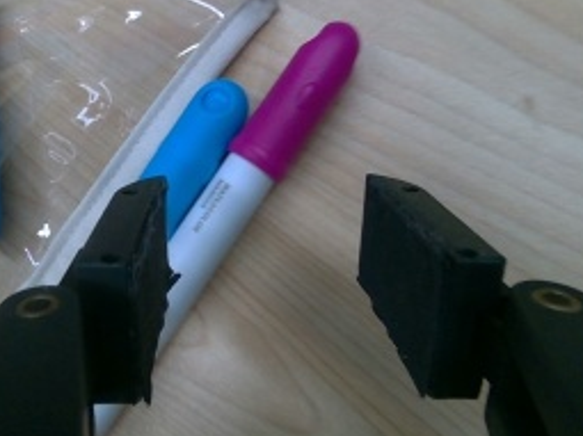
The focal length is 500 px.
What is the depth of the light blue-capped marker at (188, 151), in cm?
14.4
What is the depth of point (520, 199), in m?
0.13
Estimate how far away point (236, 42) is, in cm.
14.9
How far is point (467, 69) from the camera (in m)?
0.14
